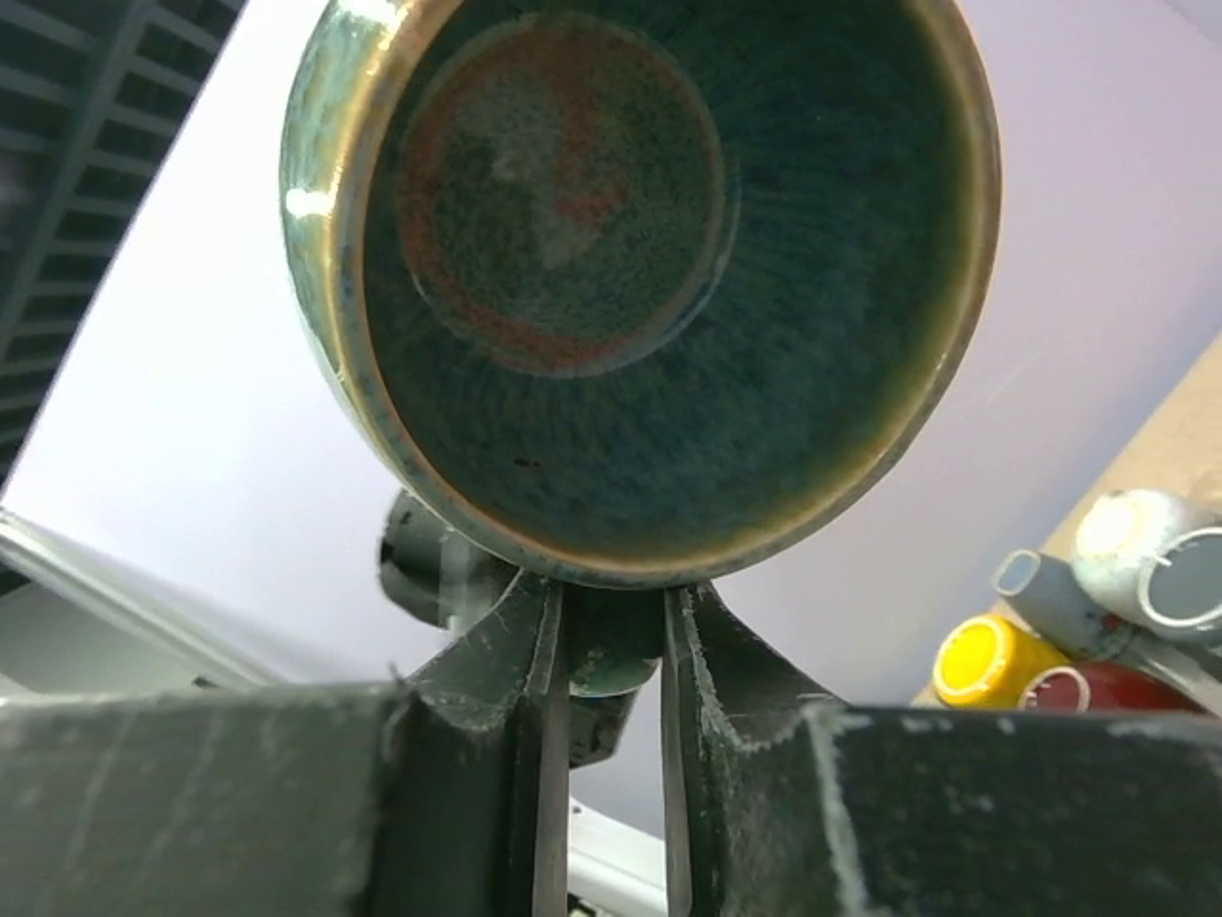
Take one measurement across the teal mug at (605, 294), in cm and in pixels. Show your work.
Physical size ≈ 10.3 cm
Edge pixels: (296, 294), (984, 294)
Apparent size = 984 - 296 = 688 px
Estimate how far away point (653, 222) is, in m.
0.143
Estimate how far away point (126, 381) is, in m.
0.773
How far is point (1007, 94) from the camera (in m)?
0.677
